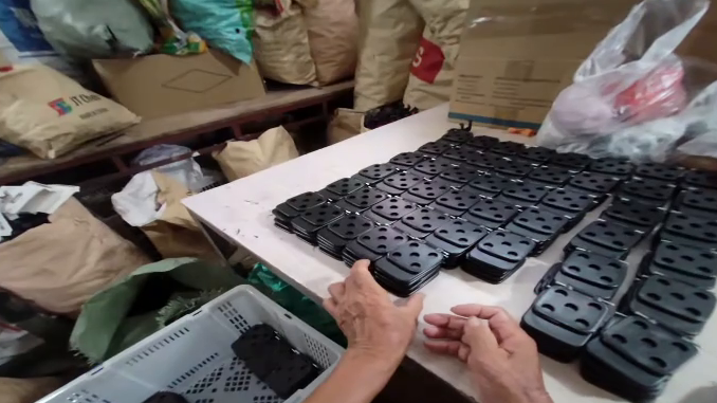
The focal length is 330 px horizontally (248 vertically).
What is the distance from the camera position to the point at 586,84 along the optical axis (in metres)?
0.624

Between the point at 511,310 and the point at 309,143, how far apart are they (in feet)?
6.295

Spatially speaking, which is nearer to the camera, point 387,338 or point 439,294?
point 387,338

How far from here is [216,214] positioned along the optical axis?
66.3 cm

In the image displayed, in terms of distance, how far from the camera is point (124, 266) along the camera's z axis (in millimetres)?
1175

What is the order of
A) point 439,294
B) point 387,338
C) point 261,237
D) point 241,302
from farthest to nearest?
point 241,302 → point 261,237 → point 439,294 → point 387,338

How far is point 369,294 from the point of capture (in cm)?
35.0

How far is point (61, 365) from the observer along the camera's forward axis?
46.55 inches

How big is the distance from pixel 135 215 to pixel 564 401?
135.0 cm

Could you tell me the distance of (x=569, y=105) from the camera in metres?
0.659

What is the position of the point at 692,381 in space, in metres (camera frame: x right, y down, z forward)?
(0.325, 0.231, 0.304)

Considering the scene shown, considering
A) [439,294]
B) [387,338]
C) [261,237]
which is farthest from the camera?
[261,237]

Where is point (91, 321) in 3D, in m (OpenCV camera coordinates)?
(-0.593, 0.350, 0.671)

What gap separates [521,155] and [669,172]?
24.6cm

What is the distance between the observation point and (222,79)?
5.020 ft

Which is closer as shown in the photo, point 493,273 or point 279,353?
point 493,273

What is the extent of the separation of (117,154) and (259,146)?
1.697ft

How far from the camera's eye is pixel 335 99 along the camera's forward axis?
1.760m

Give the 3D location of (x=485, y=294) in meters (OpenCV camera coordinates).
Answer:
(0.162, 0.158, 0.413)

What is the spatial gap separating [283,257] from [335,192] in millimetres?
196

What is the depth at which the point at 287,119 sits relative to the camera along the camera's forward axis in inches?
77.66

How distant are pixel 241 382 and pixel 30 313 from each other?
0.876 metres
